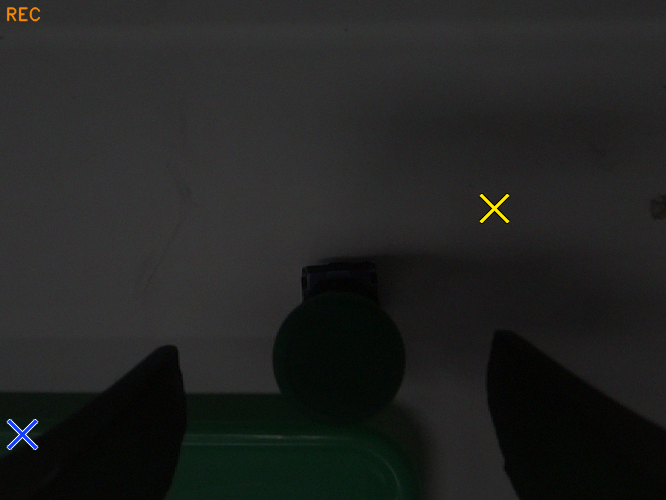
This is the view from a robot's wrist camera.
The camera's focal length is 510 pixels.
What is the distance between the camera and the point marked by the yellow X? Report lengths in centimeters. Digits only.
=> 22.0
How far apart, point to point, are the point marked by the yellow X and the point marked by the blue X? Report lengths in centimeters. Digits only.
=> 21.1
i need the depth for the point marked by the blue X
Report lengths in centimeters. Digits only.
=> 20.2
